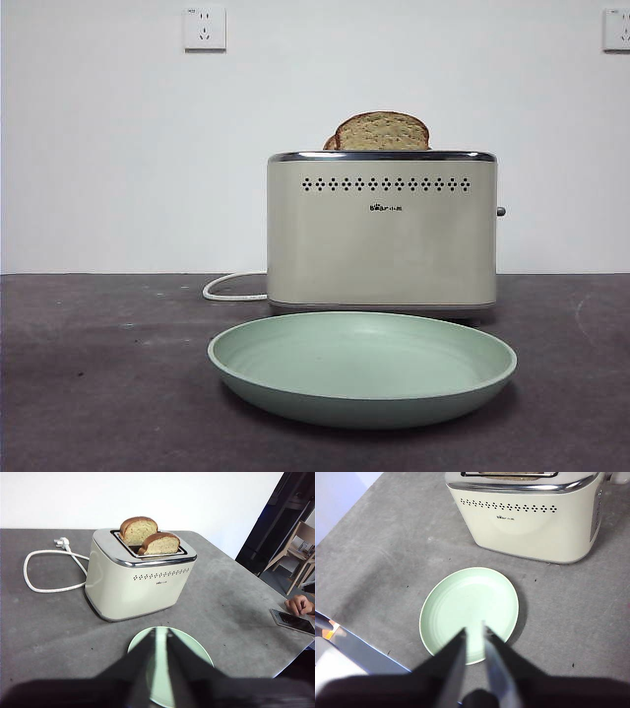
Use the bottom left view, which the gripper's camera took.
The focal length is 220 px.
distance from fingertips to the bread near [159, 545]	38.3 centimeters
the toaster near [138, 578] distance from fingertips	35.2 centimeters
